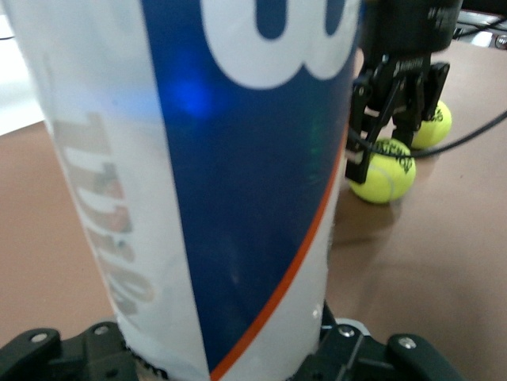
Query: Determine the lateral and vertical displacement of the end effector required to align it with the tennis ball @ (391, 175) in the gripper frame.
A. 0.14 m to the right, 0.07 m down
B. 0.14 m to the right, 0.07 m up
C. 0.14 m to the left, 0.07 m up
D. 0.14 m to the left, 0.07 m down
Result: B. 0.14 m to the right, 0.07 m up
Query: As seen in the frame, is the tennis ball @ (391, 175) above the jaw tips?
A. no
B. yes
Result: B. yes
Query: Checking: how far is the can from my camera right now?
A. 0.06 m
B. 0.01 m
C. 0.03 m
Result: A. 0.06 m
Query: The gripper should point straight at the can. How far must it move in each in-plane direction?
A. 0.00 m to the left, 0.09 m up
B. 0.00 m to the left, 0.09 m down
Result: A. 0.00 m to the left, 0.09 m up
